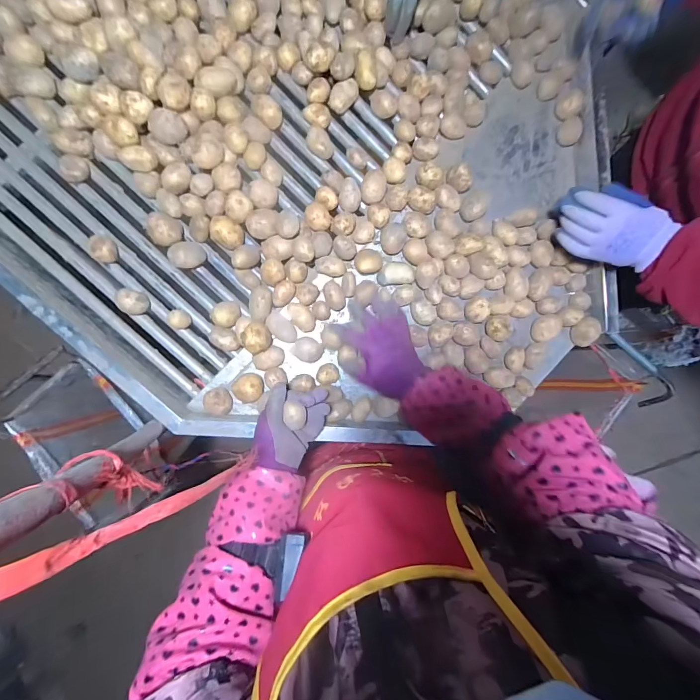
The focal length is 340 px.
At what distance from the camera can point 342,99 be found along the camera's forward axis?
0.575m

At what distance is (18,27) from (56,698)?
6.752 ft

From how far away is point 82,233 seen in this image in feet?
1.854

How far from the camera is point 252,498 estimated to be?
416 mm

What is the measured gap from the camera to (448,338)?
59.9 centimetres

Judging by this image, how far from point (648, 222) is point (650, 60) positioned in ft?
4.185

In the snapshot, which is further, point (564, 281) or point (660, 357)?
point (660, 357)

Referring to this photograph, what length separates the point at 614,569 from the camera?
0.224 metres

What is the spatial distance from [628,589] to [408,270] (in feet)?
1.570

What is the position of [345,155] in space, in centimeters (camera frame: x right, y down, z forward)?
(-0.7, -34.0, 59.7)

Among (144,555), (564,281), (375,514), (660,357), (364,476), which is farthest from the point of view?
(144,555)

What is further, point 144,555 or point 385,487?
point 144,555

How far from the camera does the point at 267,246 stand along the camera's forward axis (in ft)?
1.843

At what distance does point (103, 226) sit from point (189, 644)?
0.600m

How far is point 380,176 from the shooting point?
23.04 inches

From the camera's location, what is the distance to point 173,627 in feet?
1.147

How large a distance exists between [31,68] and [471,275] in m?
0.775

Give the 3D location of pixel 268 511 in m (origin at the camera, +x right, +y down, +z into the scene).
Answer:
(-0.098, 0.194, 0.411)

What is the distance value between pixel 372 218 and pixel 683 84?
636 millimetres

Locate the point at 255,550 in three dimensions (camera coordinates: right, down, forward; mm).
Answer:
(-109, 232, 397)

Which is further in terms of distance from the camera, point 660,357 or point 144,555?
point 144,555

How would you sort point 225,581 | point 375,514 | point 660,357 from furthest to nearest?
point 660,357
point 225,581
point 375,514

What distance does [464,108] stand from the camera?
2.018ft
